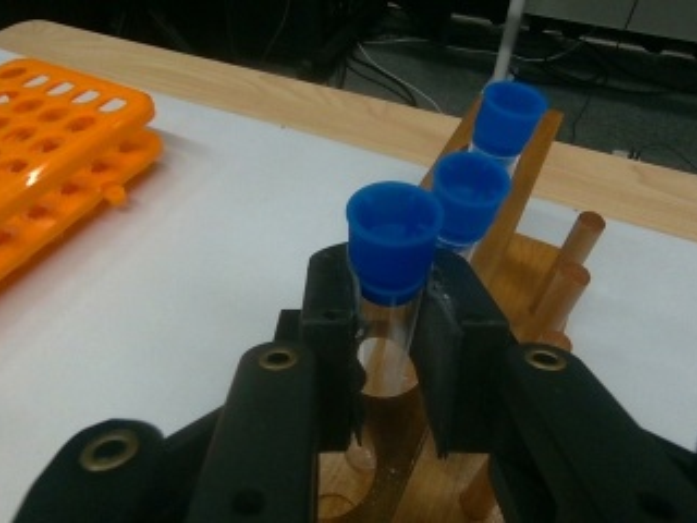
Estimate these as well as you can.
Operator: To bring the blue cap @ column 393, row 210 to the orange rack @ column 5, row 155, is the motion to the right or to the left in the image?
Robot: left
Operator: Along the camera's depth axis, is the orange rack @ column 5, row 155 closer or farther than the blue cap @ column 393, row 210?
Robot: farther
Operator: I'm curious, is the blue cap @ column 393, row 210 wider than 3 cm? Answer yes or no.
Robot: No.
